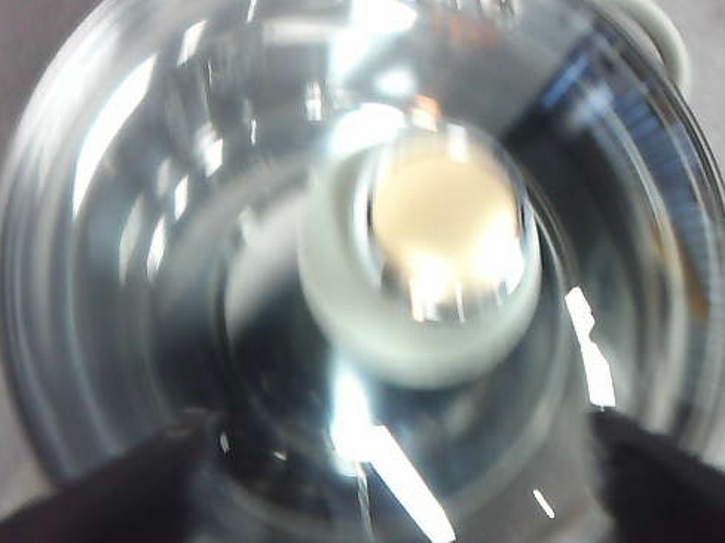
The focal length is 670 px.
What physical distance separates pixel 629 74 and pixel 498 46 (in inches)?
1.93

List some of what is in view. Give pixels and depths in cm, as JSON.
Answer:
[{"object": "lid", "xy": [152, 235], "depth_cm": 25.1}, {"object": "knob", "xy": [422, 255], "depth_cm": 16.3}]

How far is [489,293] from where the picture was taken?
0.17 meters

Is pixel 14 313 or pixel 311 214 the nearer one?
pixel 311 214

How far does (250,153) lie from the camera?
0.894ft

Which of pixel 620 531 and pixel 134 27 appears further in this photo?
pixel 134 27

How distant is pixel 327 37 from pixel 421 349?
13.4 cm

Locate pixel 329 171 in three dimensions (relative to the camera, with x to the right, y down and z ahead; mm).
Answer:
(-9, -27, 181)

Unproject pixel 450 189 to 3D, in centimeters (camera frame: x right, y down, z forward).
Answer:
(2.2, -2.1, 16.8)

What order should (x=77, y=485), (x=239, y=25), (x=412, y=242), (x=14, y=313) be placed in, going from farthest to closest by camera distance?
(x=239, y=25) > (x=14, y=313) > (x=412, y=242) > (x=77, y=485)

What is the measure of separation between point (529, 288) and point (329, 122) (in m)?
0.13

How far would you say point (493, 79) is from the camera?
26.2 cm

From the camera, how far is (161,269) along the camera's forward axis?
0.26 meters

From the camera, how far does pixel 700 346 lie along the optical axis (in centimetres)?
22.2

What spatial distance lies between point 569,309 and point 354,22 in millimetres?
149

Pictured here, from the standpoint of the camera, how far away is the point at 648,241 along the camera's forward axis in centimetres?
24.3

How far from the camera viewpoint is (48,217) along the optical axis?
0.22m

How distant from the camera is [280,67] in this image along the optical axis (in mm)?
258
